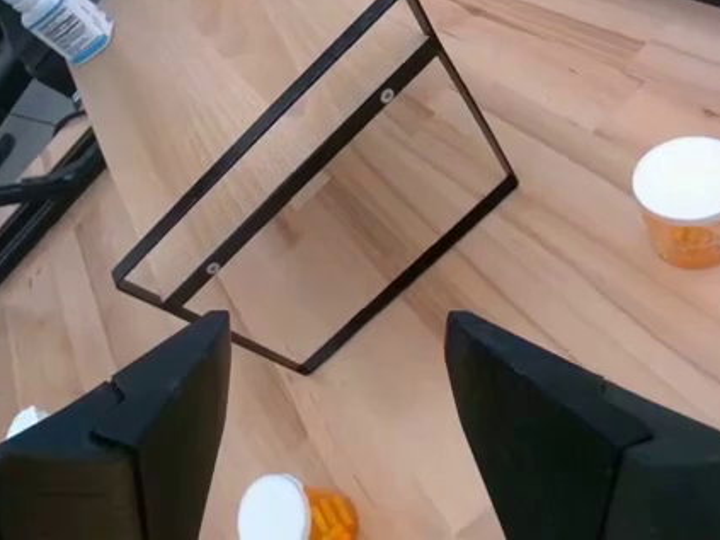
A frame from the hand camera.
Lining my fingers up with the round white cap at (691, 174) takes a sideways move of 0.176 m to the right.
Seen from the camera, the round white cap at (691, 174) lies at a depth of 0.255 m.
